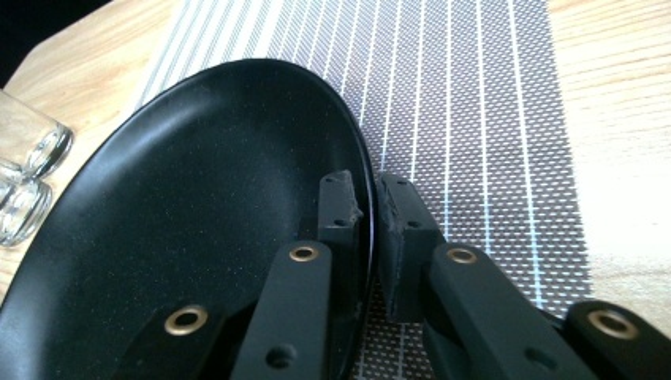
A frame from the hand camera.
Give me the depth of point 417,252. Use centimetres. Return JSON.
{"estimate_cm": 7.5}
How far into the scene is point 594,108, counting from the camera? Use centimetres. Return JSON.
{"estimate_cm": 11.2}
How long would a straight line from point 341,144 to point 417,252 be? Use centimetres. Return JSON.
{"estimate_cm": 5.4}
